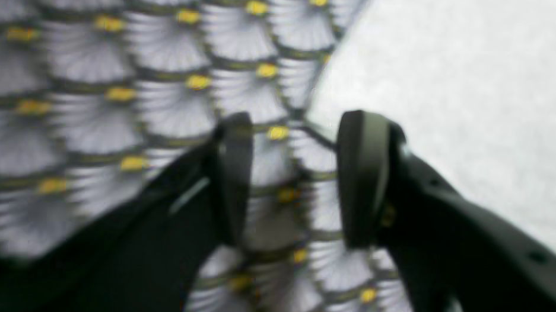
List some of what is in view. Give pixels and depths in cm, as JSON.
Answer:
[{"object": "T-shirt", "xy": [507, 85], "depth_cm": 15.7}, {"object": "tablecloth", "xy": [92, 55], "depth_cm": 12.3}]

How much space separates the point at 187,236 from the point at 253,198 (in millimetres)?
53

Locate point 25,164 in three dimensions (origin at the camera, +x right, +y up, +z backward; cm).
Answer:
(-8.8, -0.3, -11.8)

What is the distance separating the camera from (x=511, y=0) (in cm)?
15.8

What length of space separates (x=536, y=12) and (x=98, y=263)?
0.22 m

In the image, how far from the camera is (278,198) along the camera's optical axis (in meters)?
0.14

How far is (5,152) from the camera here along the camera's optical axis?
0.12 metres

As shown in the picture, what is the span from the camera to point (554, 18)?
163 mm

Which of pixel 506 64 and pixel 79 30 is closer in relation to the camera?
pixel 79 30

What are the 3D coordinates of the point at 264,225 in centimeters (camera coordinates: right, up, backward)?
(-0.5, -2.9, -13.5)

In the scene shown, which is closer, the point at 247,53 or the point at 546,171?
the point at 247,53

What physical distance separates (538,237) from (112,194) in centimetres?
20.4

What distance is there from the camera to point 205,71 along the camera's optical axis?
13.1 cm

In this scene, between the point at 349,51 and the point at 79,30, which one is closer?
the point at 79,30

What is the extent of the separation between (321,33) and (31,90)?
0.370 ft

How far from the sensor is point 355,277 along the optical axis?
14.3cm

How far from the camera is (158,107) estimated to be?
12.8cm

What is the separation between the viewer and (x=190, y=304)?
0.13 metres
